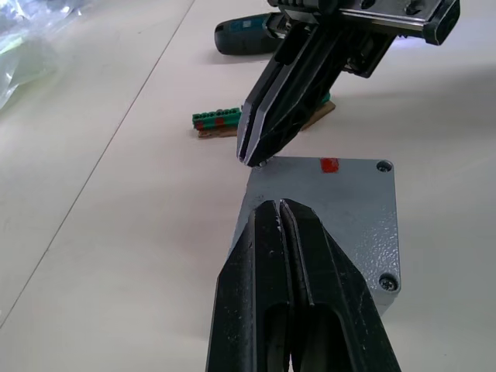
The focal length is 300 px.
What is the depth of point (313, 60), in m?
0.142
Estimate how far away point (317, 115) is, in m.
0.269
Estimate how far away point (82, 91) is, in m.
0.368
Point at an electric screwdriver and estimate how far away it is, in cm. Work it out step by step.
Location: (241, 37)
Edges: (248, 16), (254, 54)
Size in the image = sqrt((254 - 248)^2 + (54 - 16)^2) = 38 px
Real size ≈ 3.9 cm
Distance from the camera = focal length * real size / size in the image = 300 * 3.9 / 38 = 30.8 cm
